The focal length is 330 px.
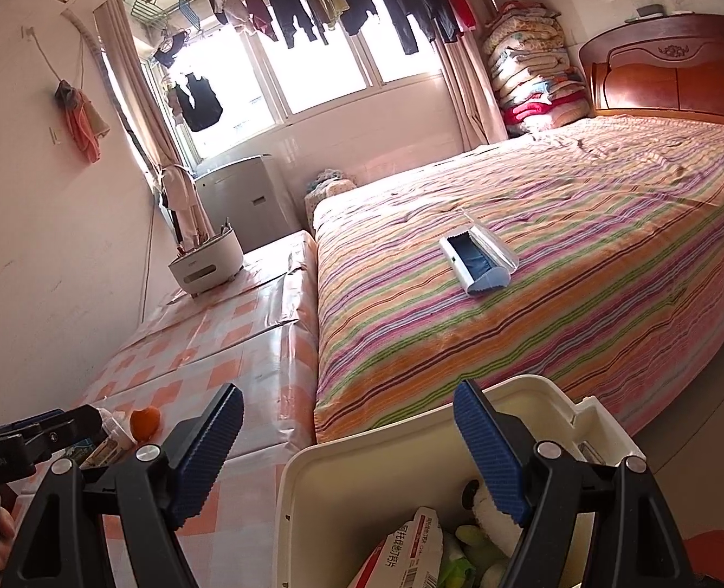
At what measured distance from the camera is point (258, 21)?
5.315ft

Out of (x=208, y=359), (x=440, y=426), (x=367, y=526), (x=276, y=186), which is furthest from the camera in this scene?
(x=276, y=186)

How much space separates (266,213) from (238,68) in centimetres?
142.1

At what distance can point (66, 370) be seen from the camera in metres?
0.655

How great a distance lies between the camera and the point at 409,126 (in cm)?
255.8

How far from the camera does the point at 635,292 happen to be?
31.6cm

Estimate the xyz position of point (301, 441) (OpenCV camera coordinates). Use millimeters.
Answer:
(-54, 135, 280)

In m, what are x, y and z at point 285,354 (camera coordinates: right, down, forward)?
(-0.095, 0.075, 0.406)

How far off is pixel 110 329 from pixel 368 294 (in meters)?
0.999

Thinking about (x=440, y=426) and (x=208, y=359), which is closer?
(x=440, y=426)

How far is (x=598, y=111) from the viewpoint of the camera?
159.7 cm

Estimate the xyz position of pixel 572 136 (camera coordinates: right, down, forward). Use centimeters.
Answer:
(92.0, -68.0, 111.9)

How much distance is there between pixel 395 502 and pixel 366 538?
0.058 metres

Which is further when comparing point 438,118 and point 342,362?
point 438,118

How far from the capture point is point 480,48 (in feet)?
7.014

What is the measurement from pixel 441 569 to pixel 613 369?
1.058 ft

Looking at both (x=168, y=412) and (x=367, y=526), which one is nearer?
(x=367, y=526)

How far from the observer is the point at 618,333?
0.325 metres

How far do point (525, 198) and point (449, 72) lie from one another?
94.20 inches

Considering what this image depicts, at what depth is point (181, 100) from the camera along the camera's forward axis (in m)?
1.498

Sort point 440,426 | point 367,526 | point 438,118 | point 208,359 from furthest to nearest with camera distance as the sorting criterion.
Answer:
point 438,118, point 208,359, point 367,526, point 440,426

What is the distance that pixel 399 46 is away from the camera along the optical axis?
2.284 metres

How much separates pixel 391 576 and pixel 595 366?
0.327m
